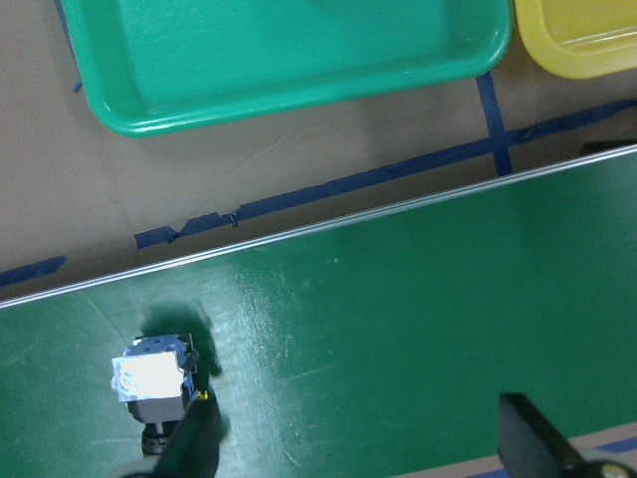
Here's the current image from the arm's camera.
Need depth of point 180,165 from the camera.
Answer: Roughly 30.4 centimeters
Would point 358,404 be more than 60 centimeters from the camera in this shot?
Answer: No
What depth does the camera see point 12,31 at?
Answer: Roughly 28.9 centimeters
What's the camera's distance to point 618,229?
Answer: Roughly 24.0 centimeters
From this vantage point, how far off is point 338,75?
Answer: Roughly 28.1 centimeters
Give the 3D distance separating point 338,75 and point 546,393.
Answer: Roughly 21.9 centimeters
